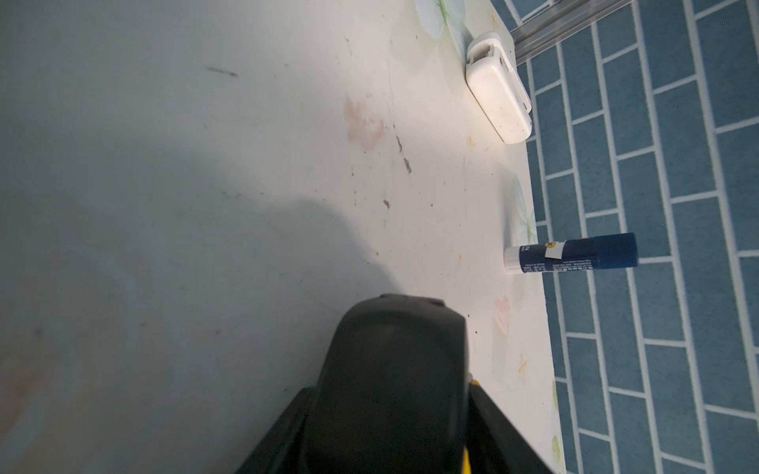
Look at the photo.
tcp to the upright blue tube along the approach axis, how far
Round it.
14cm
Is the upright blue tube found on the right side of the jaws from the camera's view?
Yes
